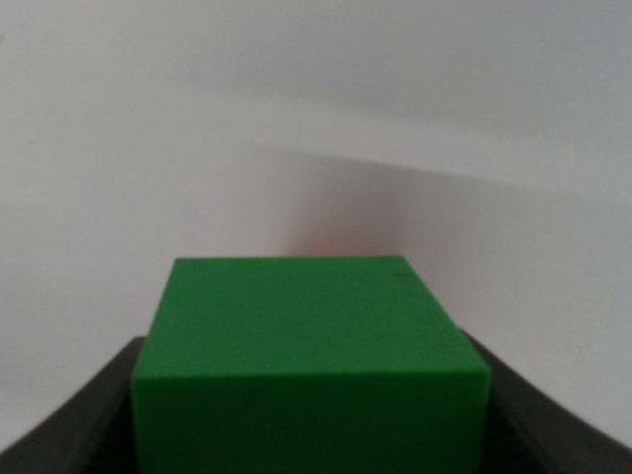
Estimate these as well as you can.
[INFO] camera range to the point at 108,349: 21.5 cm
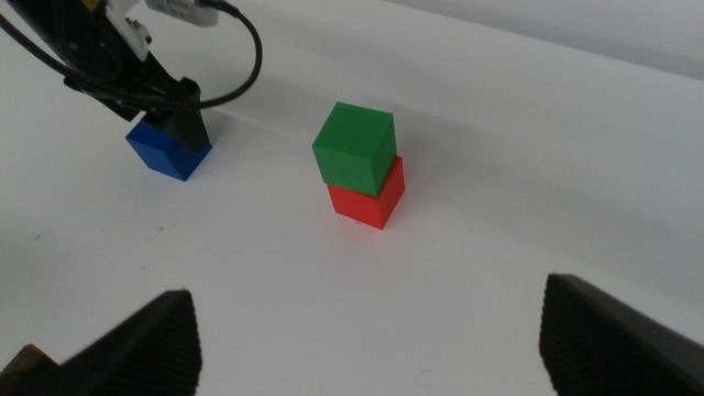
[INFO] camera range to the point at 51,17: 35.4 cm
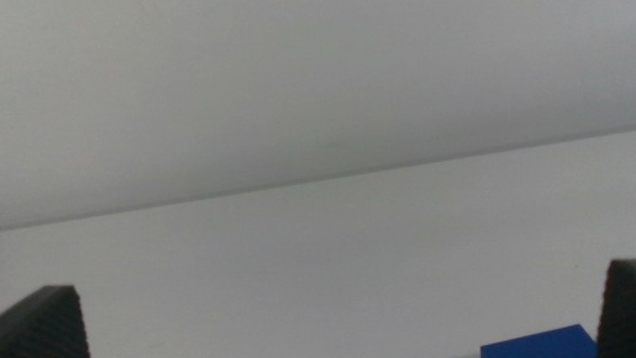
[INFO] camera range to the point at 403,307: 42.2 cm
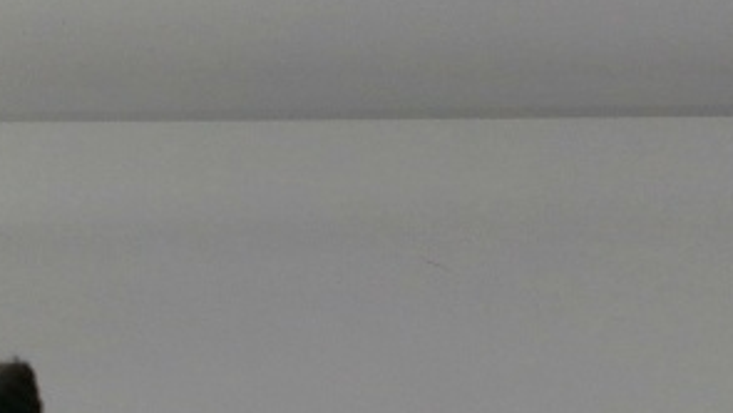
[INFO] camera range to the point at 468,46: 64.0 cm
